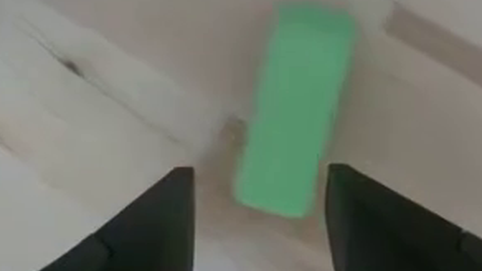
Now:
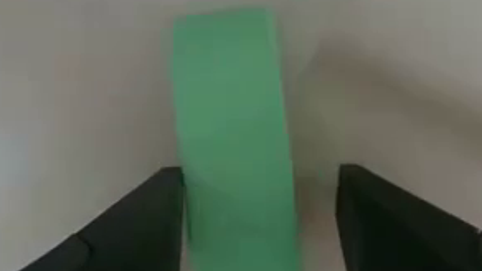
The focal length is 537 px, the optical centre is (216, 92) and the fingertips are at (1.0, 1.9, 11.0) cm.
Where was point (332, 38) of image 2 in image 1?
[402, 8]
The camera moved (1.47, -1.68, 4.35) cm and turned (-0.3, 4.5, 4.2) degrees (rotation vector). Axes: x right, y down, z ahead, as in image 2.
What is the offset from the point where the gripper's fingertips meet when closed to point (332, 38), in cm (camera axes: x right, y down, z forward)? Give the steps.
In image 1: (402, 8)
Lens distortion: small
Corrected for the turn = (402, 8) rotated by (0.3, -4.5, -4.2) degrees = (350, -4)
Parallax in y = -4 - 38 = -42 px
Pixels from centre = -4 - 92 = -96 px
Depth = (focal length × move down - pixels from centre × move ahead) / parallax = (537 × (-1.68) - (-96) × 4.35) / (-42) = (-902.16 - (-417.6)) / (-42) = -484.56 / (-42) = 11.5 cm
Right of the camera = (x - centre x) × depth / focal length = (332 - 216) × 11.5 / 537 = 2.5 cm
Down from the camera = (y - centre y) × depth / focal length = (38 - 92) × 11.5 / 537 = -1.2 cm
Offset = (right, down, depth) - fingertips = (2.5, -1.2, 11.5) - (1.0, 1.9, 11.0) = (1.5, -3.1, 0.5) cm
Between the fingers? no
